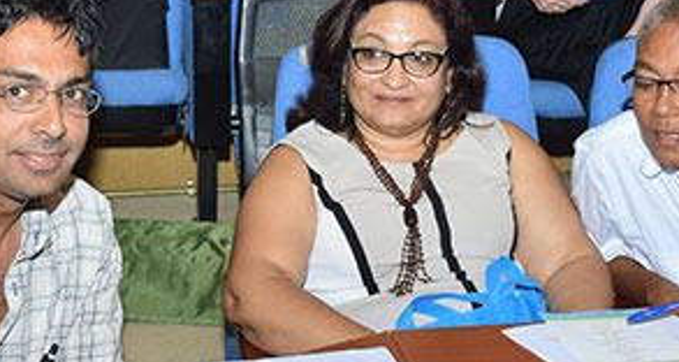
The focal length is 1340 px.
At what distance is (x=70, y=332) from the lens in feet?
5.75

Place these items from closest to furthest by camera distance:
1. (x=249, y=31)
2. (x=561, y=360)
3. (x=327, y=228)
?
1. (x=561, y=360)
2. (x=327, y=228)
3. (x=249, y=31)

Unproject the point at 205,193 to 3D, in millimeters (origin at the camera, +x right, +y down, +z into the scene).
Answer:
(-367, 35, 3656)

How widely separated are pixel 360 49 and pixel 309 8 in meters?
1.00

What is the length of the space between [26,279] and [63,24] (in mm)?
332

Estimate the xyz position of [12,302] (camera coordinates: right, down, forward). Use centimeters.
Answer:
(-41, 15, 168)

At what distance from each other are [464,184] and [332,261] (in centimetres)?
25

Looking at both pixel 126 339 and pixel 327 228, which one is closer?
pixel 327 228

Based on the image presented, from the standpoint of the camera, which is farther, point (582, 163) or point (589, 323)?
point (582, 163)

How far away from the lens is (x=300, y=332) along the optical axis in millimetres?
1925

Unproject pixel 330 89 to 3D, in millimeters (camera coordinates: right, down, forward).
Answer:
(-15, -152, 2216)

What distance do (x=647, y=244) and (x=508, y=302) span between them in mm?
617

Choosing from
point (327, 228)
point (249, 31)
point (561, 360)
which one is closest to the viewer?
point (561, 360)

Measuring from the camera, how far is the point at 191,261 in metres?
3.48

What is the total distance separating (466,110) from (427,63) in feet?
0.58

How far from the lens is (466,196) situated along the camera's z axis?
7.11ft

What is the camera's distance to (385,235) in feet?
7.00

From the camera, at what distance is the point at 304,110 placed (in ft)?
7.55

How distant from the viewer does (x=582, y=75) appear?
132 inches

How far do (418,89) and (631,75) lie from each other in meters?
0.39

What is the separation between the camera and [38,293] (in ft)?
5.62

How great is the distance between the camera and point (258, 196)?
6.85ft
